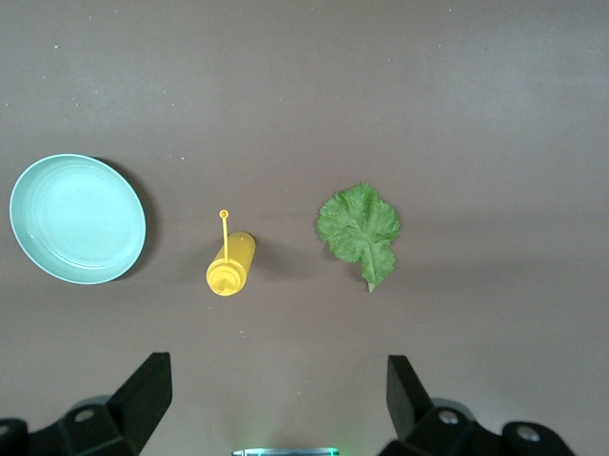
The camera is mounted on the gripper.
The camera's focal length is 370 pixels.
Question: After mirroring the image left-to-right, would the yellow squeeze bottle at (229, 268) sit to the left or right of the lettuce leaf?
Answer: Right.

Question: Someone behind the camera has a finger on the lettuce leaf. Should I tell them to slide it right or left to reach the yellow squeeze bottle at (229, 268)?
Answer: Left.

